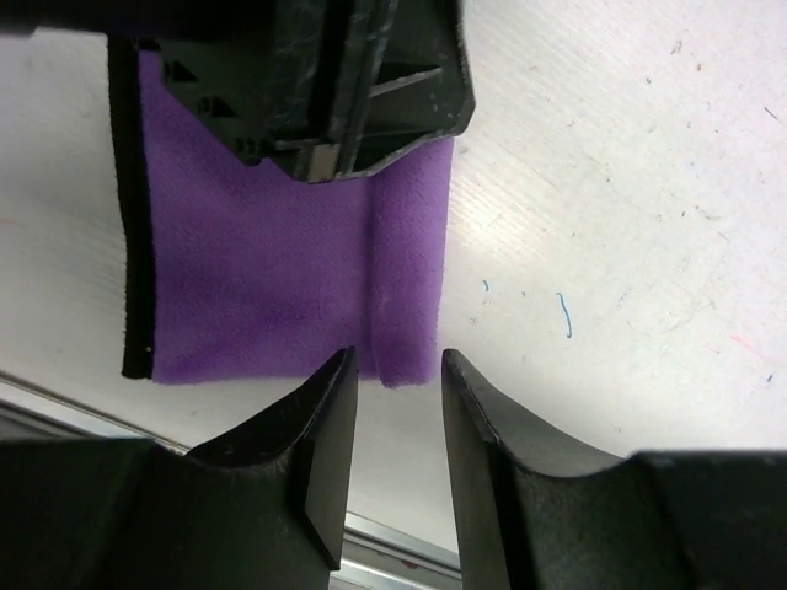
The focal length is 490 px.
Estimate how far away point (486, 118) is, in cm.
21.1
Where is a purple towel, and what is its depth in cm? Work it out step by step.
Location: (283, 271)
Edge pixels: (151, 218), (445, 221)
Size in the image = sqrt((445 - 151)^2 + (221 - 218)^2) = 294 px
Physical size ≈ 11.3 cm
Distance = focal length * physical size / size in the image = 490 * 11.3 / 294 = 18.8 cm
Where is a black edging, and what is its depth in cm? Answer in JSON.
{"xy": [124, 58], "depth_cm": 17.5}
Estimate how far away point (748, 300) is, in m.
0.26
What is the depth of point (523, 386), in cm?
24.0
